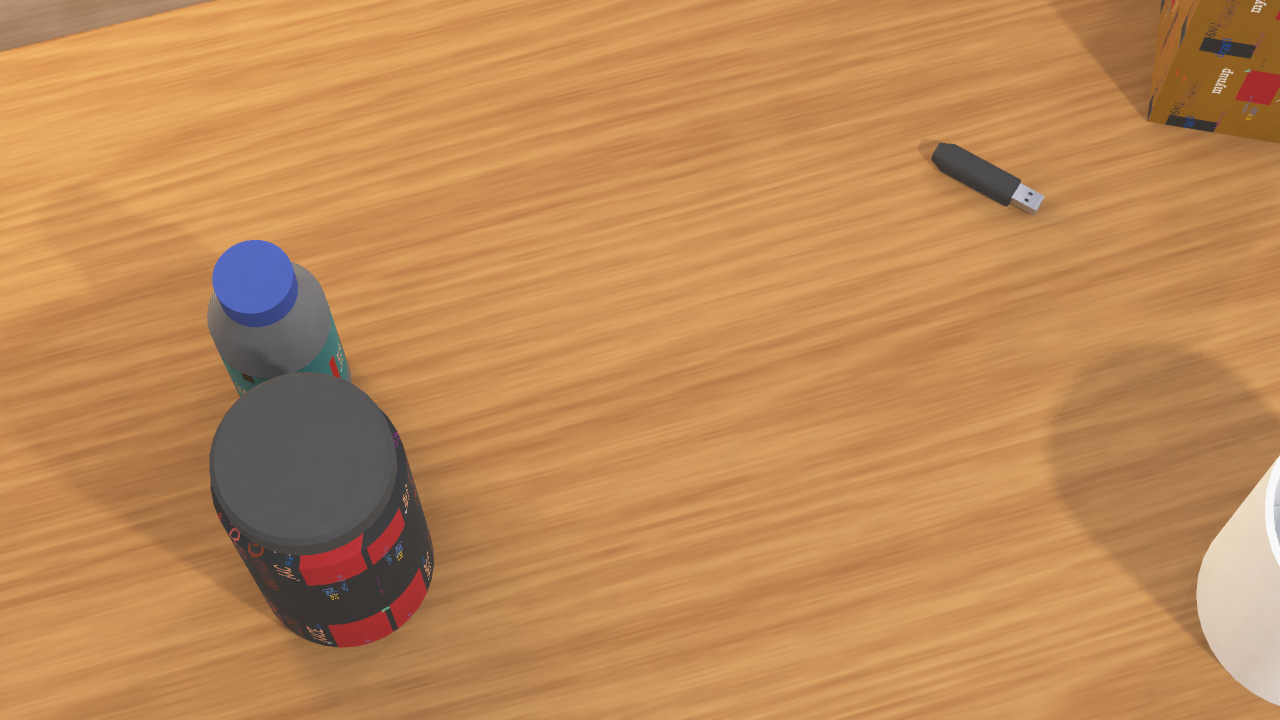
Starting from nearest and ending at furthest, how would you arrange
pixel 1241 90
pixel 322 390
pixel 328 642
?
pixel 322 390 → pixel 328 642 → pixel 1241 90

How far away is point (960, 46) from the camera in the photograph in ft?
3.266

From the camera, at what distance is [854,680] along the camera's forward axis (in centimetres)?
88.9

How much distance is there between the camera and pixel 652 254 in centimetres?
95.9

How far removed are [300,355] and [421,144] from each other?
0.508ft

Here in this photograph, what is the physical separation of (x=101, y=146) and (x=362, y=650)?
257 millimetres

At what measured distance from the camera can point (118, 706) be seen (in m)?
0.887

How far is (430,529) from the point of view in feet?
2.997

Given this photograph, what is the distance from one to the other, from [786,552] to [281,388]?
0.753 feet

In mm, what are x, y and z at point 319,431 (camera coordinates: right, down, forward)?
(-112, 25, 786)

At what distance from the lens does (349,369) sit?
935 millimetres

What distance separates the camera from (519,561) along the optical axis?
90.8cm

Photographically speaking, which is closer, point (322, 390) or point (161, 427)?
point (322, 390)

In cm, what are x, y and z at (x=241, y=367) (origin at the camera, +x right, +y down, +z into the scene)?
(-15.3, 0.3, 86.2)

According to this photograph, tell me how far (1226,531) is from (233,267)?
39.2 centimetres

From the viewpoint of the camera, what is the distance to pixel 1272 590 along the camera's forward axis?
2.654ft

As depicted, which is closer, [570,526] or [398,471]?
[398,471]
